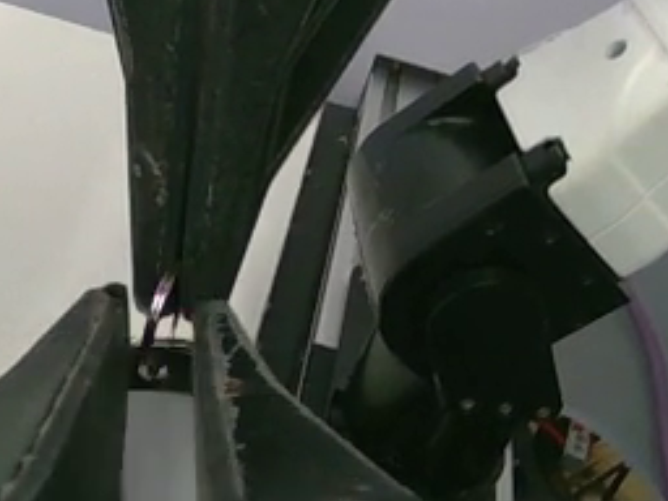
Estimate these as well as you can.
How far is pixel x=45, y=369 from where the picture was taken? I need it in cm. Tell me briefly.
Measured from the camera, pixel x=45, y=369 is 10.8 cm away.

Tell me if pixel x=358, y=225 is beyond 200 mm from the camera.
yep

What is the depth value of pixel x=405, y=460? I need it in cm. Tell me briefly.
Seen from the camera, pixel x=405, y=460 lies at a depth of 38.0 cm.

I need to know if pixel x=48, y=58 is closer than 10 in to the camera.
nope

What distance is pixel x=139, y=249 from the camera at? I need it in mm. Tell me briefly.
In this image, the depth of pixel x=139, y=249 is roughly 152 mm.

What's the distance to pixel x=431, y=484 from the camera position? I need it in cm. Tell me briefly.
Pixel x=431, y=484 sits 38.3 cm from the camera.

